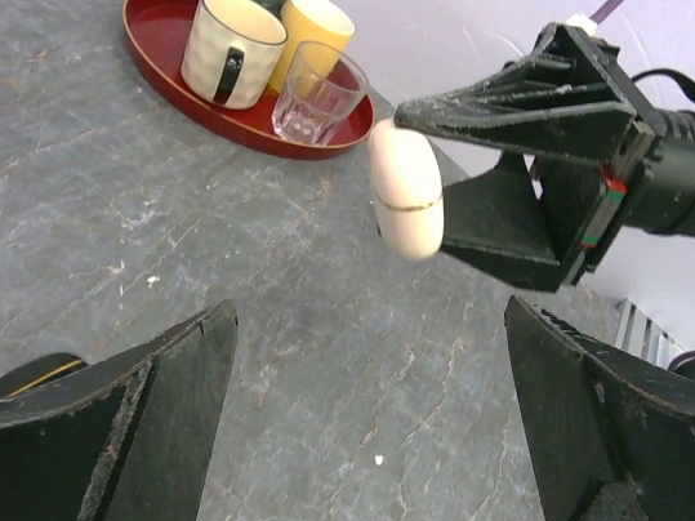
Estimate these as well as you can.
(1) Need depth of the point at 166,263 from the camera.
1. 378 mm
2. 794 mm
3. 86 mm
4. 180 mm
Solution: 1
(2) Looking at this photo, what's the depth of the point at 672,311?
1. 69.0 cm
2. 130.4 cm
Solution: 1
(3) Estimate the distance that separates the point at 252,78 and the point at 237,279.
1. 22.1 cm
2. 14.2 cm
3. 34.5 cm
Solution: 1
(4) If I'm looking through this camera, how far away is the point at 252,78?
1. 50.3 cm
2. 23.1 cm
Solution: 1
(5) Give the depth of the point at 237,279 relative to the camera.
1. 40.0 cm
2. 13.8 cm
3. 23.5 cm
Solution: 1
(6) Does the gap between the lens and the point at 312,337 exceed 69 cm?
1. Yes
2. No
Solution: 2
